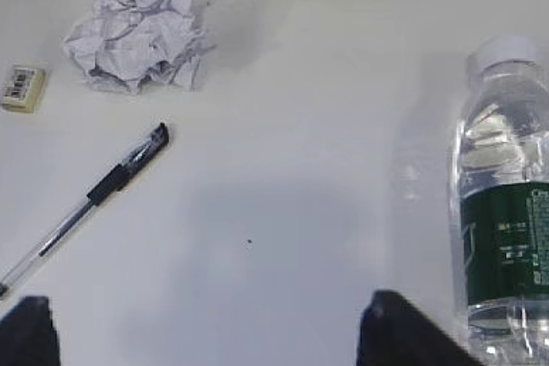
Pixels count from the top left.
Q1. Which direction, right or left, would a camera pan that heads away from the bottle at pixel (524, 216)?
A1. Left

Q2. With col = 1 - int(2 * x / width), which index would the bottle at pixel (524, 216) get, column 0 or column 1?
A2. Column 0

